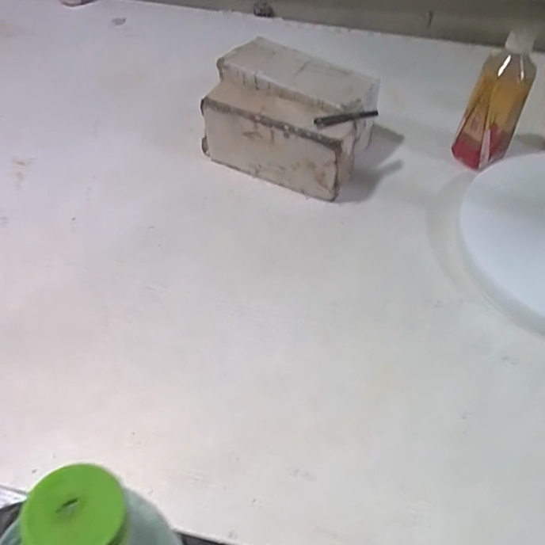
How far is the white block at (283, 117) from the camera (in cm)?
71.7
